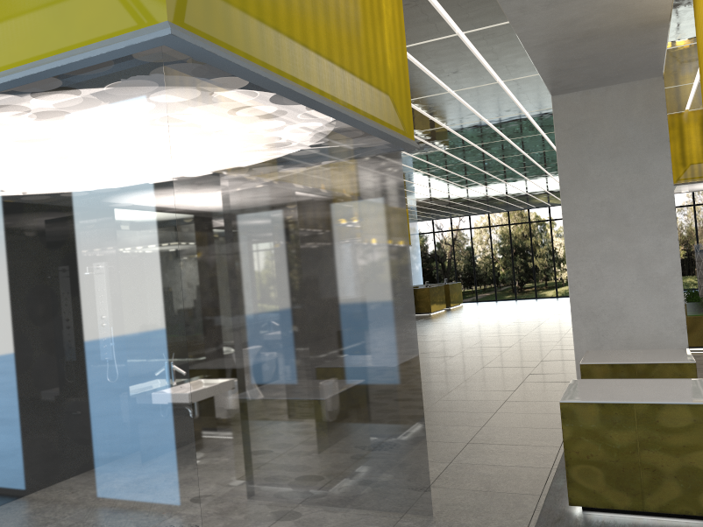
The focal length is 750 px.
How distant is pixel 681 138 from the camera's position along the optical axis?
20.9 m

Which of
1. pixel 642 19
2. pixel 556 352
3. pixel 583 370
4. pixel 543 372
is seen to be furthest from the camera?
pixel 556 352

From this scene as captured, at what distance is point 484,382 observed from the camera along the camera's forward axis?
17.3m

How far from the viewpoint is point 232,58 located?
427cm

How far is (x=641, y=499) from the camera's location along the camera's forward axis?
7993mm

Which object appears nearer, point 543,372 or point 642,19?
point 642,19

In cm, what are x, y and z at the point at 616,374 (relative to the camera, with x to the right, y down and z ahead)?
(334, 146, 1091)

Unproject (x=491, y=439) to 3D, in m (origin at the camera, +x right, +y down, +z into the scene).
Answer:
(1.95, 2.60, 11.72)

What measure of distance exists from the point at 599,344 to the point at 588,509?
19.8 ft

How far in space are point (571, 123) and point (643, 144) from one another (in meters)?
1.13

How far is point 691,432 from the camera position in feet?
25.8

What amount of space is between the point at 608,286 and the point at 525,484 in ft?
18.0

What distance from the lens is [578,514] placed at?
824 centimetres

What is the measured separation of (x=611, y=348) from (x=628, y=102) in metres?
4.07

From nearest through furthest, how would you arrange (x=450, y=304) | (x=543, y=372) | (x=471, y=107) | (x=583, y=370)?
(x=583, y=370), (x=471, y=107), (x=543, y=372), (x=450, y=304)

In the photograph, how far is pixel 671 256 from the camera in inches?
535

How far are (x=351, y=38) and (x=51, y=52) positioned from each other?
10.4 feet

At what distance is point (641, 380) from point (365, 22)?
16.9ft

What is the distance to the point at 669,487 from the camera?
312 inches

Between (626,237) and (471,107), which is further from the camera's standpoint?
(471,107)

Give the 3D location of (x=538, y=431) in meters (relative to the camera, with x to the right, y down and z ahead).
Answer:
(2.70, 2.54, 12.23)

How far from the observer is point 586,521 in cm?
801

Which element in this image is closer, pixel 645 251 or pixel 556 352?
pixel 645 251
